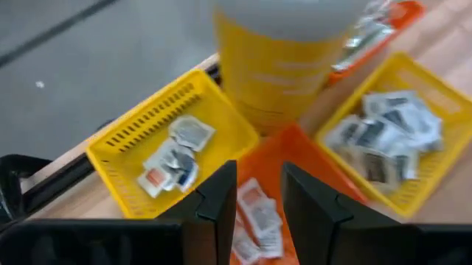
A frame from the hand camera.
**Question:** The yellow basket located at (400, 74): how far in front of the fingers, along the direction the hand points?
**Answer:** 20 cm

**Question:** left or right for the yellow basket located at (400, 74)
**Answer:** Right

